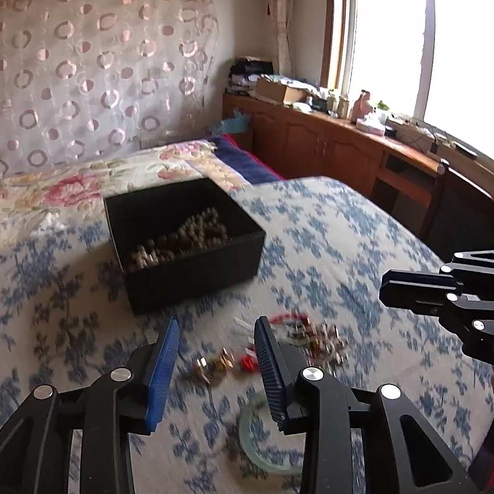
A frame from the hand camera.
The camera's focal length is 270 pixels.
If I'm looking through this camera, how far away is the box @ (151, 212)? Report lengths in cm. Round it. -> 30 centimetres
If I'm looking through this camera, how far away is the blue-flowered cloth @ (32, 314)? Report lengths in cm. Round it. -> 21 centimetres
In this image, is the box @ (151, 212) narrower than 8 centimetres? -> No
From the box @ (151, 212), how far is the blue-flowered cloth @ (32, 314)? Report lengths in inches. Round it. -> 7 inches
